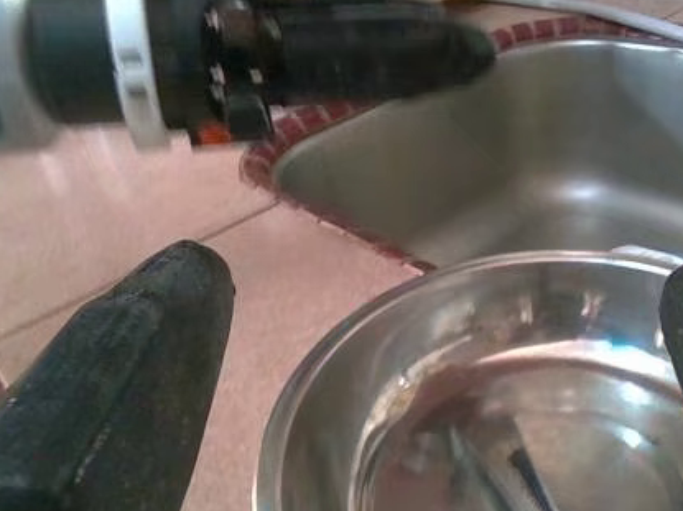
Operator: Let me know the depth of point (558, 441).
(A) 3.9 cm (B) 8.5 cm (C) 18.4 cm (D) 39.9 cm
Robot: C
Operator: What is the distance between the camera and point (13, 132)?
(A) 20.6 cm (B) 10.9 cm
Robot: A
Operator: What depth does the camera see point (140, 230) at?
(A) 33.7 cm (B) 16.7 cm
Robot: A
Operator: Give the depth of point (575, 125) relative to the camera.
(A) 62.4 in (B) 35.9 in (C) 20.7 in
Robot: C
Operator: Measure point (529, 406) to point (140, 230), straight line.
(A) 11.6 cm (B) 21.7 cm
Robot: B
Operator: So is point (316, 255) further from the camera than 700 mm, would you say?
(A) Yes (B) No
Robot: B
